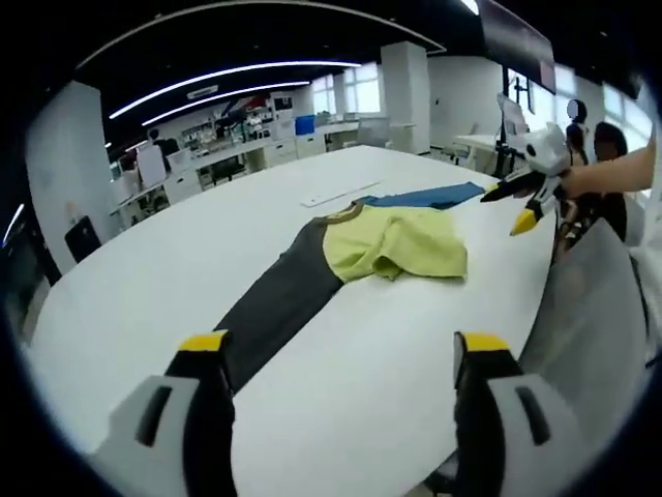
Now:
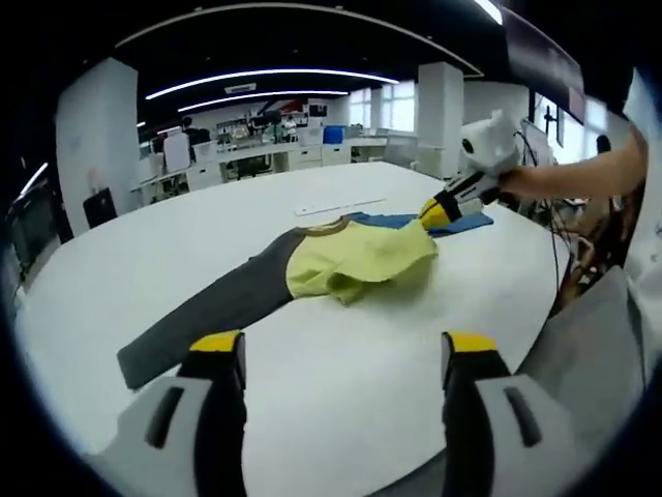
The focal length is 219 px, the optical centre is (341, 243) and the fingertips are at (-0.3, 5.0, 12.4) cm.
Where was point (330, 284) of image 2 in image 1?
[375, 264]
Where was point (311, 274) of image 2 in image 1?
[356, 257]
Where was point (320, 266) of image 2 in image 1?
[359, 249]
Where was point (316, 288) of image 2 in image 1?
[364, 269]
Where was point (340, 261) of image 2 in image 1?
[377, 242]
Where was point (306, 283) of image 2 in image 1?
[354, 266]
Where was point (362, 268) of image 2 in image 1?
[400, 246]
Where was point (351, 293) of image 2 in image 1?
[394, 270]
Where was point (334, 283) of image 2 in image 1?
[377, 263]
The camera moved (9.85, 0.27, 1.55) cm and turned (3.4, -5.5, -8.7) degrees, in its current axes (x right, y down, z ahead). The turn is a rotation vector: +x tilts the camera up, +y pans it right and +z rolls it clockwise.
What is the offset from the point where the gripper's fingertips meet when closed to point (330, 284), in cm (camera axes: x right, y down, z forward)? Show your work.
Same point in image 1: (375, 264)
Lens distortion: small
Without the rotation = (375, 264) rotated by (-3.4, 5.5, 8.7) degrees = (393, 284)
Shift in x = 393 - 330 = 63 px
Pixels from centre = 393 - 341 = 52 px
Depth = (focal length × move right - pixels from centre × move ahead) / shift = (219 × 9.85 - 52 × 1.55) / 63 = (2157.15 - 80.6) / 63 = 2076.55 / 63 = 33.0 cm
Right of the camera = (x - centre x) × depth / focal length = (330 - 341) × 33.0 / 219 = -1.7 cm
Down from the camera = (y - centre y) × depth / focal length = (284 - 243) × 33.0 / 219 = 6.2 cm
Offset = (right, down, depth) - fingertips = (-1.7, 6.2, 33.0) - (-0.3, 5.0, 12.4) = (-1.4, 1.2, 20.6) cm
Between the fingers? no
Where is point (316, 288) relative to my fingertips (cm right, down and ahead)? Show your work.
Same point in image 1: (364, 269)
Lens distortion: small
Without the rotation = (364, 269) rotated by (-3.4, 5.5, 8.7) degrees = (380, 288)
Shift in x = 380 - 316 = 64 px
Pixels from centre = 380 - 341 = 39 px
Depth = (focal length × move right - pixels from centre × move ahead) / shift = (219 × 9.85 - 39 × 1.55) / 64 = (2157.15 - 60.45) / 64 = 2096.7 / 64 = 32.8 cm
Right of the camera ≈ -3.9 cm
Down from the camera ≈ 6.8 cm
Offset = (right, down, depth) - fingertips = (-3.9, 6.8, 32.8) - (-0.3, 5.0, 12.4) = (-3.6, 1.8, 20.4) cm
Between the fingers? no
